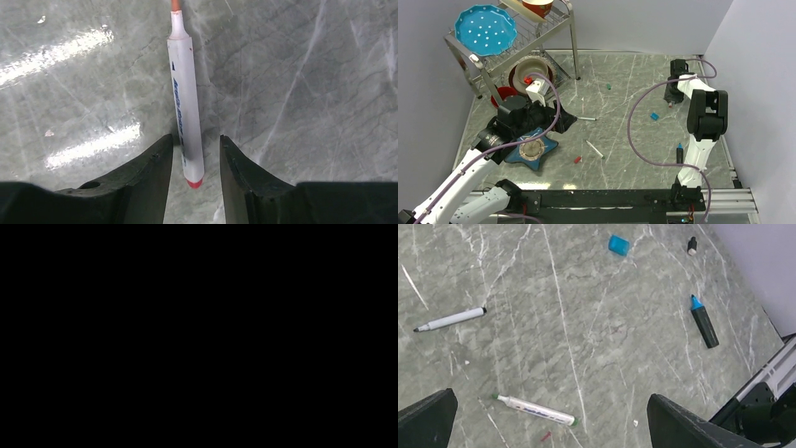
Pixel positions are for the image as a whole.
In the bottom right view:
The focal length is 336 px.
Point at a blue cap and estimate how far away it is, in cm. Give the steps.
Position in the image: (618, 244)
Opposite edges: (609, 241), (629, 250)
Span in pixels = sqrt((629 - 609)**2 + (250 - 241)**2) = 22 px
True span ~ 3.7 cm
Depth = focal length * true span / span in pixels = 336 * 3.7 / 22 = 56.5 cm
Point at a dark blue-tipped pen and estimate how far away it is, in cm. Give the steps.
Position in the image: (703, 321)
Opposite edges: (691, 294), (713, 347)
Span in pixels = sqrt((713 - 691)**2 + (347 - 294)**2) = 57 px
True span ~ 10.0 cm
Depth = focal length * true span / span in pixels = 336 * 10.0 / 57 = 58.9 cm
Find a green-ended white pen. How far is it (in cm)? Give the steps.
Position in the image: (535, 409)
Opposite edges: (493, 396), (576, 422)
Span in pixels = sqrt((576 - 493)**2 + (422 - 396)**2) = 87 px
True span ~ 10.8 cm
Depth = focal length * true span / span in pixels = 336 * 10.8 / 87 = 41.7 cm
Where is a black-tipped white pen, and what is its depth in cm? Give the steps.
Position in the image: (451, 319)
Opposite edges: (413, 330), (486, 309)
Span in pixels = sqrt((486 - 413)**2 + (330 - 309)**2) = 76 px
True span ~ 8.8 cm
Depth = focal length * true span / span in pixels = 336 * 8.8 / 76 = 38.9 cm
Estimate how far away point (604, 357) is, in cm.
48.1
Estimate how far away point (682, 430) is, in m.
0.104
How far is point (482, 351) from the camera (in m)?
0.406
